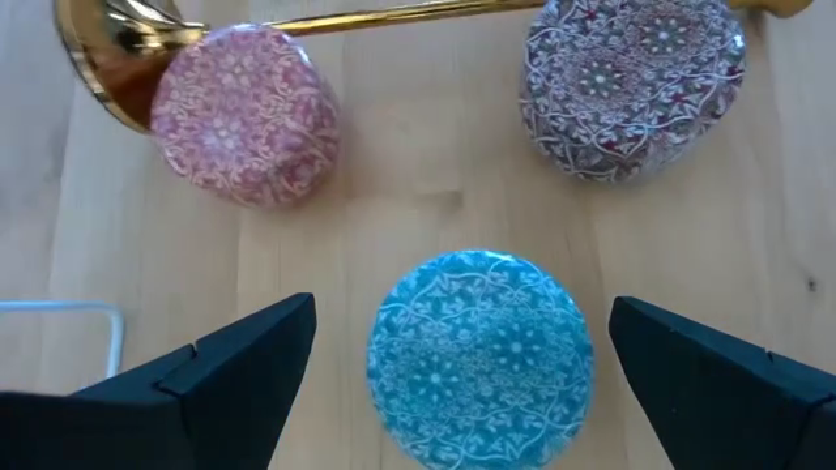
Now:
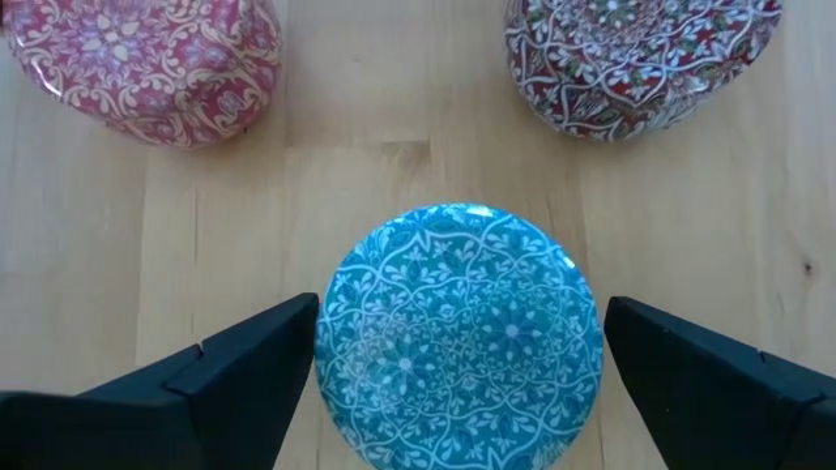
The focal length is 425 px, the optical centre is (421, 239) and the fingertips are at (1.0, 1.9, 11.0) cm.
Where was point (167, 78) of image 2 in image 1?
[262, 160]
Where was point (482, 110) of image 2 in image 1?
[506, 161]
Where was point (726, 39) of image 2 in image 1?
[696, 101]
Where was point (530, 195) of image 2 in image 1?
[550, 229]
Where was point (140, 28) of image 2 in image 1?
[242, 124]
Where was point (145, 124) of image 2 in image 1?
[245, 193]
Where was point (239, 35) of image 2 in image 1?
[312, 124]
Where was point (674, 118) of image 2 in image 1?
[665, 162]
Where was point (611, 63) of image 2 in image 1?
[601, 126]
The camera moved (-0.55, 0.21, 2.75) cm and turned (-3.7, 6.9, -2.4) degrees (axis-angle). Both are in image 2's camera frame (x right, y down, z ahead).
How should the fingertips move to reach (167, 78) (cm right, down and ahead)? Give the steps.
Same point in image 1: (262, 160)
Lens distortion: small
Without the rotation = (262, 160) rotated by (3.7, -6.9, 2.4) degrees = (202, 118)
Parallax in y = 118 - 78 = 40 px
Pixels from centre = 118 - 239 = -121 px
Depth = (focal length * move down - pixels from centre * move ahead) / parallax = (425 * 0.21 - (-121) * 2.75) / 40 = (89.25 - (-332.75)) / 40 = 422 / 40 = 10.6 cm
Right of the camera = (x - centre x) * depth / focal length = (167 - 421) * 10.6 / 425 = -6.3 cm
Down from the camera = (y - centre y) * depth / focal length = (78 - 239) * 10.6 / 425 = -4.0 cm
From the fingertips = (right, down, depth) - fingertips = (-6.3, -4.0, 10.6) - (1.0, 1.9, 11.0) = (-7.3, -5.9, -0.4) cm
If I closed now, would that point be between the fingertips? no
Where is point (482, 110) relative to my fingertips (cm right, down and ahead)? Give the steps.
Same point in image 1: (506, 161)
Lens distortion: small
Without the rotation = (506, 161) rotated by (3.7, -6.9, 2.4) degrees = (458, 136)
Parallax in y = 136 - 110 = 26 px
Pixels from centre = 136 - 239 = -103 px
Depth = (focal length * move down - pixels from centre * move ahead) / parallax = (425 * 0.21 - (-103) * 2.75) / 26 = (89.25 - (-283.25)) / 26 = 372.5 / 26 = 14.3 cm
Right of the camera = (x - centre x) * depth / focal length = (482 - 421) * 14.3 / 425 = 2.1 cm
Down from the camera = (y - centre y) * depth / focal length = (110 - 239) * 14.3 / 425 = -4.3 cm
From the fingertips = (right, down, depth) - fingertips = (2.1, -4.3, 14.3) - (1.0, 1.9, 11.0) = (1.1, -6.2, 3.3) cm
If I closed now, would that point be between the fingertips? no
